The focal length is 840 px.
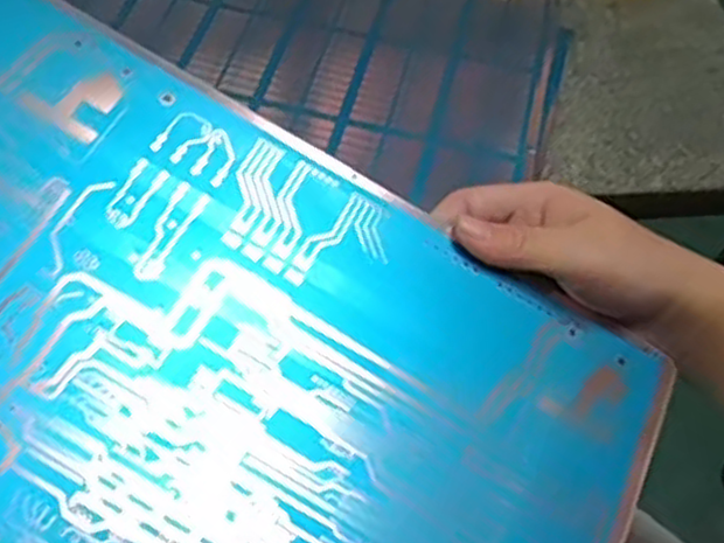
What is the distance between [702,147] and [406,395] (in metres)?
0.444

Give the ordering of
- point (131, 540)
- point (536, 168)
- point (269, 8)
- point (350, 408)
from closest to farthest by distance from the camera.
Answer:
point (131, 540) → point (350, 408) → point (536, 168) → point (269, 8)

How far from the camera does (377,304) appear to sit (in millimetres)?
353

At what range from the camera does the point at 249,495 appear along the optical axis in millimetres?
306

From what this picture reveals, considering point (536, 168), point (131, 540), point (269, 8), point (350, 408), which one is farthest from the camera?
point (269, 8)

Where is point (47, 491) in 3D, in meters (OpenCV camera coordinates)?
(-0.109, 0.076, 0.286)

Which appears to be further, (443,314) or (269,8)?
(269,8)

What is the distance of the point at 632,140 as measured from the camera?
67.2cm

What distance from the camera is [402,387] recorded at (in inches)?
13.44

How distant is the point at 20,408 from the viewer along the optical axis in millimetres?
293

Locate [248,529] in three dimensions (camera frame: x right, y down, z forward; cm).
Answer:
(-4.1, 9.3, 30.3)

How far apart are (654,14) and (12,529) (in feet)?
2.291

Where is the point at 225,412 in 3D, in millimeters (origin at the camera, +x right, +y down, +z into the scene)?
(-52, 53, 315)

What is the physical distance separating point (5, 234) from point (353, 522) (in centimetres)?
17.2

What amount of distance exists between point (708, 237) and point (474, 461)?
0.474 m

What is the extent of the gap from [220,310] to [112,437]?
0.207 ft

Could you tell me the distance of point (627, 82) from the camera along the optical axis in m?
0.704

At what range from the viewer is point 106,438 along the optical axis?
29.9cm

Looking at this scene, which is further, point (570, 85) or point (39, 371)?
point (570, 85)

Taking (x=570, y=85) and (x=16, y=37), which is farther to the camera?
(x=570, y=85)

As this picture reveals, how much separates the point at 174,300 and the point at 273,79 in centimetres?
38.6

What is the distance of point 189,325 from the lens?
0.322m

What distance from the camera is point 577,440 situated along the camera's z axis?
356 mm
